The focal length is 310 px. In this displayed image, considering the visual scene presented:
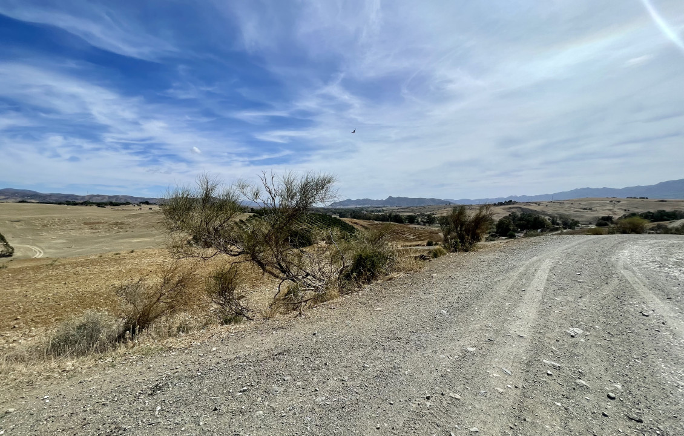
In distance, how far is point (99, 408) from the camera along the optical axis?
10.2 feet

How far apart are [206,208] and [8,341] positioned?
21.3 ft

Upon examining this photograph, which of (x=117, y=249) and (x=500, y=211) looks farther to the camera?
(x=500, y=211)

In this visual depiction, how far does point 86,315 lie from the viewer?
275 inches

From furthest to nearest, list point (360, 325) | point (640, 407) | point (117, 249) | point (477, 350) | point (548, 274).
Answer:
point (117, 249), point (548, 274), point (360, 325), point (477, 350), point (640, 407)

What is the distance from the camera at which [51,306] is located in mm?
11375

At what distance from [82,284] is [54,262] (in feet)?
34.3

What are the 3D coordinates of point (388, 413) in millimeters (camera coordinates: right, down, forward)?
(420, 1771, 2795)

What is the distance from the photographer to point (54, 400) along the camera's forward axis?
3332 mm

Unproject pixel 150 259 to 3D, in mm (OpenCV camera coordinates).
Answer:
(-13720, 2969, 22062)

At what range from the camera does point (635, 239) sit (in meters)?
13.4

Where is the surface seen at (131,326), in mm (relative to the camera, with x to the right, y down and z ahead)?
(-4908, 2514, 7168)

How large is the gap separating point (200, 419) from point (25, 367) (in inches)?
142

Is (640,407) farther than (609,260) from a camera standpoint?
No

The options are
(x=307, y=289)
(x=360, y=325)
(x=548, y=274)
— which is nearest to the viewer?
(x=360, y=325)

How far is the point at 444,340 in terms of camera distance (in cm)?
428

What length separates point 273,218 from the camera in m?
10.3

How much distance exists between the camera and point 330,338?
4.65m

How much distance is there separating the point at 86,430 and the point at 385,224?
12933 mm

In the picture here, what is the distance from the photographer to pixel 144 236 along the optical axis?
4197 centimetres

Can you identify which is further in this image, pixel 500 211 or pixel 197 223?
pixel 500 211

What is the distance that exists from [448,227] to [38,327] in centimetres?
1758

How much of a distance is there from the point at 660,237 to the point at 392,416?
18.6m
